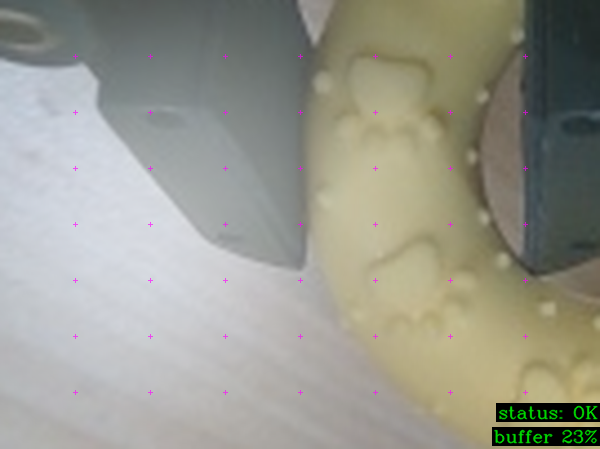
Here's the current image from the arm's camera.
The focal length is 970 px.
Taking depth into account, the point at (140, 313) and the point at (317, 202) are 55 millimeters apart.
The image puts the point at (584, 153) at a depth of 76 millimeters.
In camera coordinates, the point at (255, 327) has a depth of 141 millimeters.
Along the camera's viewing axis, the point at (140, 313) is 144 millimeters out.
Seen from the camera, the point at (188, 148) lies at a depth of 82 millimeters.
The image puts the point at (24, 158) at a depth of 141 millimeters.
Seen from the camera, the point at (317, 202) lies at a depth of 96 millimeters.
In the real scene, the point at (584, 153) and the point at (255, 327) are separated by 74 millimeters, point to point.
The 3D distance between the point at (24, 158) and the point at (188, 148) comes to 65 millimeters.
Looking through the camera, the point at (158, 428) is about 148 millimeters away.
